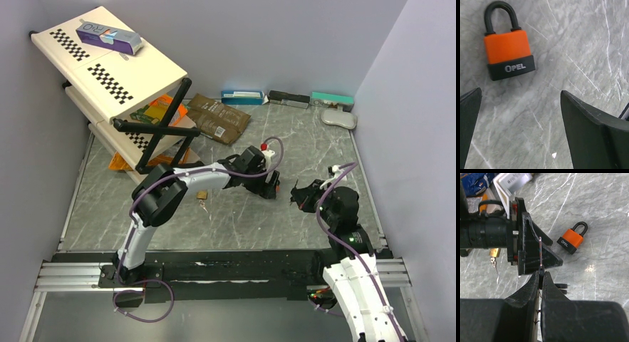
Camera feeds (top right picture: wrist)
* **longest side of the padlock located at (507, 51):** 0.072 m
* **distance from the table located at (591, 37) to the padlock located at (507, 51):** 0.130 m
* **width (the padlock located at (507, 51)):** 0.041 m
